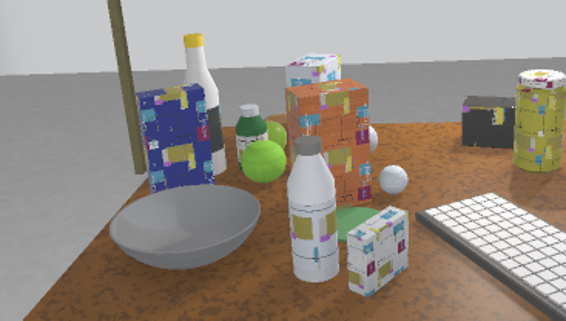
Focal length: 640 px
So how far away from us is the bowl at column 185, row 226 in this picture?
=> 88.6 cm.
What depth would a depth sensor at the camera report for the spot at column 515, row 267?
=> 70.9 cm.
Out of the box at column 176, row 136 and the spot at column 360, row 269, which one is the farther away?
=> The box at column 176, row 136.
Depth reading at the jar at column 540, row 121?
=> 93.8 cm.
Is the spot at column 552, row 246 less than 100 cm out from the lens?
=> Yep.
